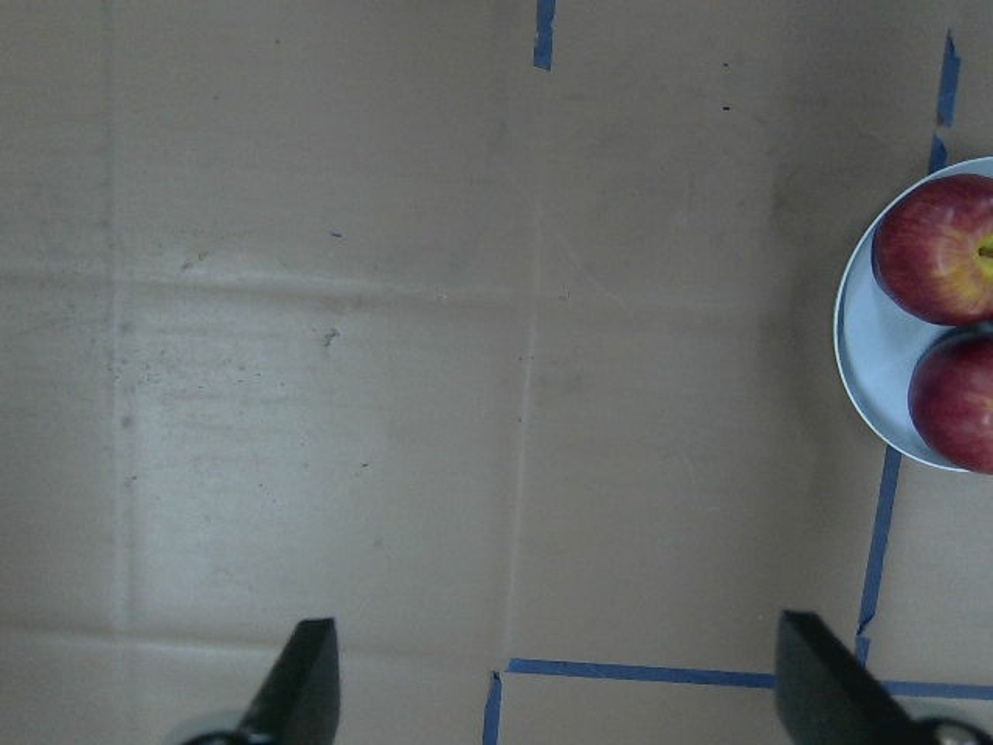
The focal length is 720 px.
(1) What's the lateral misalignment of the apple near (933, 241) relative to the jaws?
(a) 20.2 centimetres to the left
(b) 20.2 centimetres to the right
Solution: (b)
(2) Camera-to-apple near (933, 241) range?
(a) 62.3 centimetres
(b) 35.7 centimetres
Solution: (b)
(3) As viewed from the wrist camera, by how much is the apple near (933, 241) above or below the gripper's line?
(a) 10.3 centimetres down
(b) 10.3 centimetres up
Solution: (b)
